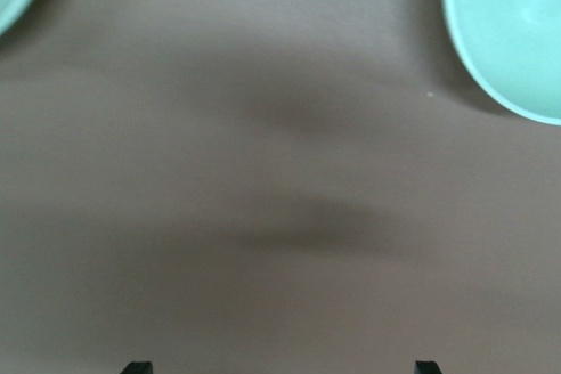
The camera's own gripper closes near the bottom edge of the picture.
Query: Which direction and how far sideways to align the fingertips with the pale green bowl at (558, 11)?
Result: The lateral offset of the pale green bowl at (558, 11) from the gripper fingertips is 14.0 centimeters to the right.
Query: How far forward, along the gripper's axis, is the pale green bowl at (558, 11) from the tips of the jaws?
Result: In the gripper's forward direction, the gap from the tips to the pale green bowl at (558, 11) measures 8.1 centimeters.
